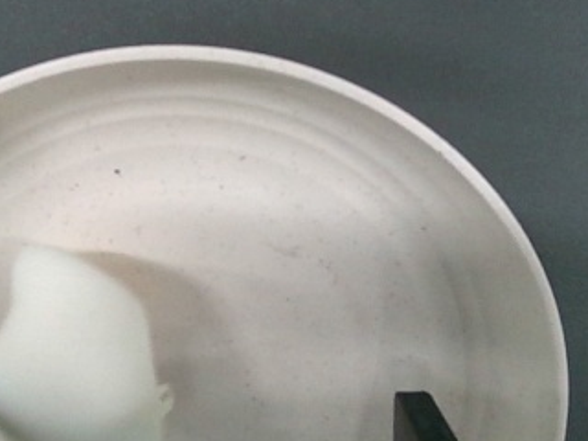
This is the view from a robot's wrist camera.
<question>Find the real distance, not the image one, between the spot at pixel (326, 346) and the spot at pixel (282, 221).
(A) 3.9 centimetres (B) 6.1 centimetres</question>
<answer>A</answer>
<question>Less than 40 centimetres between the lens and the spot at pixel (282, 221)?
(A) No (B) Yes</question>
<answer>B</answer>
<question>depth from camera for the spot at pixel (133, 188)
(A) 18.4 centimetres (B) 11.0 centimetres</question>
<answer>A</answer>
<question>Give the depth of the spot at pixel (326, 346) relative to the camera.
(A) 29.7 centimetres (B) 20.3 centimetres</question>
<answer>B</answer>
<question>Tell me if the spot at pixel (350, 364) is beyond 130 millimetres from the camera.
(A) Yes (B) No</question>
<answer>A</answer>
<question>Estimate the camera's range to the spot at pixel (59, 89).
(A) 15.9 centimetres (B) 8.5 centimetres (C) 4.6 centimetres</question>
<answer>A</answer>
